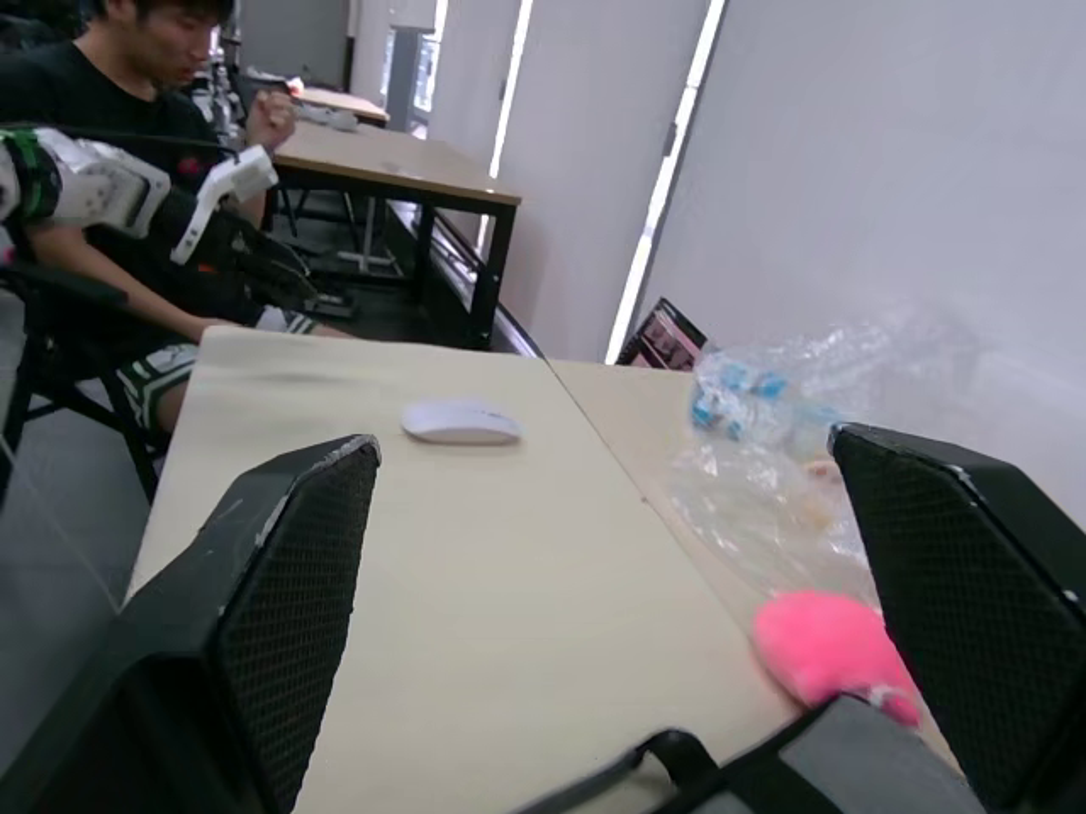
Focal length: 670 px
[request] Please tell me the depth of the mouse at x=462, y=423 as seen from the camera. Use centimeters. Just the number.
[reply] 61.1
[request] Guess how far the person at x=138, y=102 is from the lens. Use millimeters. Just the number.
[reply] 1014
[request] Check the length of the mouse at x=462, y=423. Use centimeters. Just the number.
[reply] 11.1
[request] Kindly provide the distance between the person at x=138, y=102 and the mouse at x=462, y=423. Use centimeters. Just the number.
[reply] 83.2
